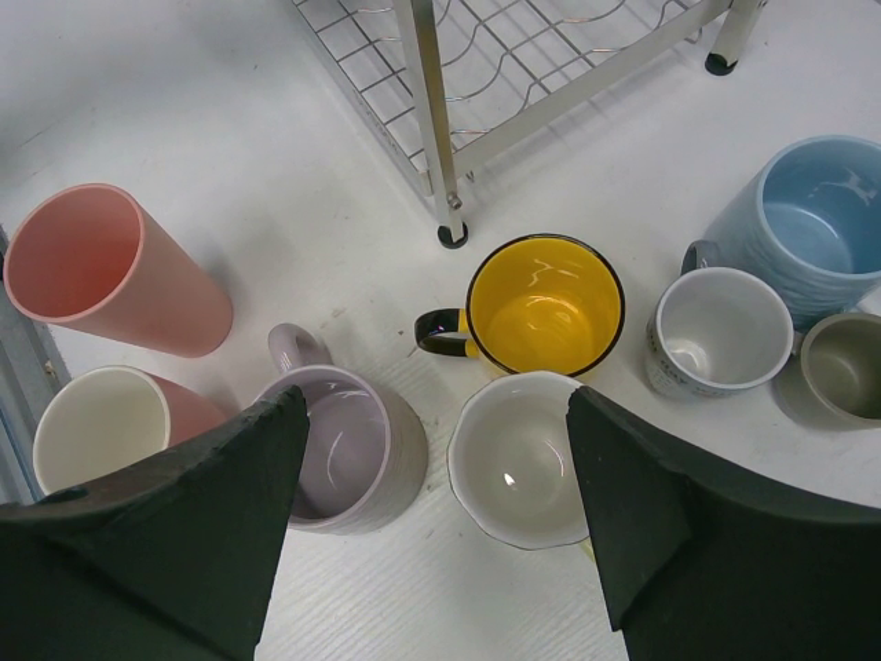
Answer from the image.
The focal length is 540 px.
**Are the jaws located left of the pink mug at [92, 267] in this frame? Answer yes or no.**
no

**Going by the image alone, is the grey-green cup at [830, 379] on the right or the left of the pink mug at [92, 267]?**
right

**The pink mug at [92, 267] is the destination. Which way should the grey-blue cup at [803, 226] be pushed: left or right?**
left

